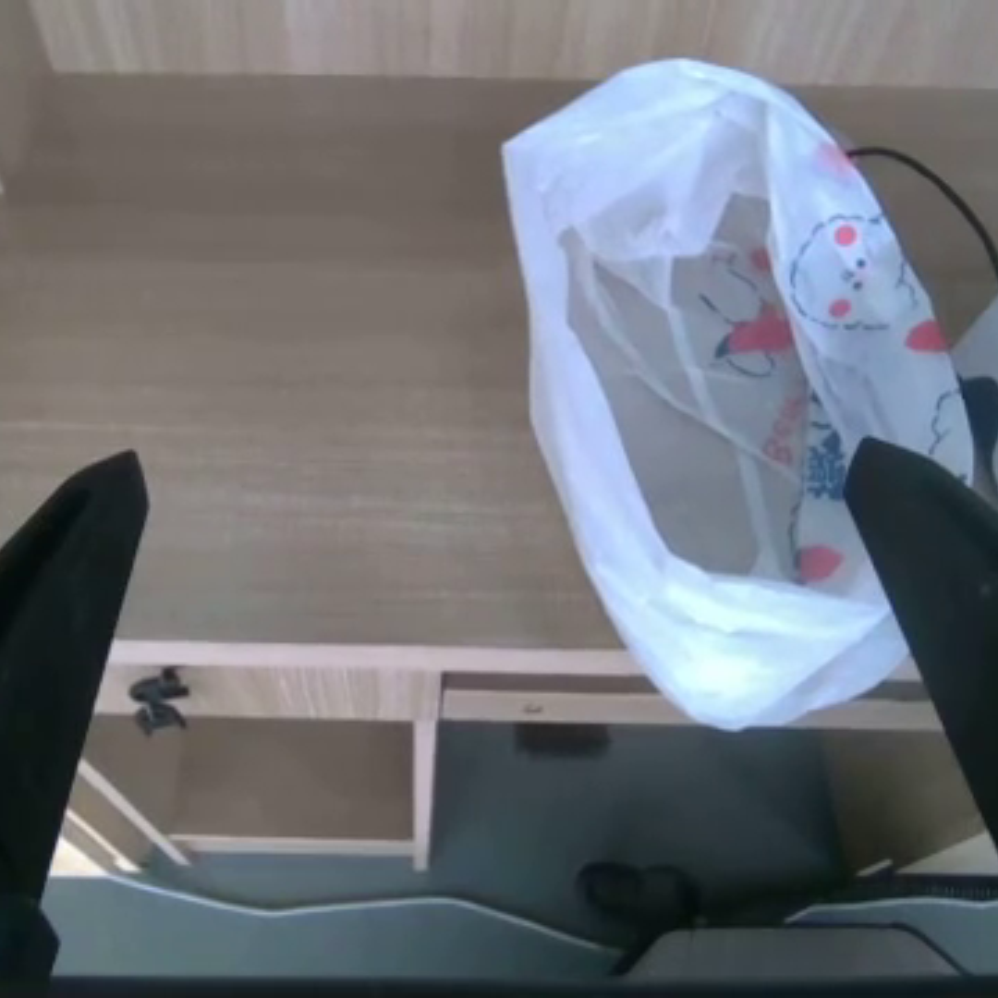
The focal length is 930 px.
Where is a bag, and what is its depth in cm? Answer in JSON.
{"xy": [736, 342], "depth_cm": 55.6}
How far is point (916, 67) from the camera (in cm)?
69.5
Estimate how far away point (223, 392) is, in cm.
53.8
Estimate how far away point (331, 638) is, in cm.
45.2
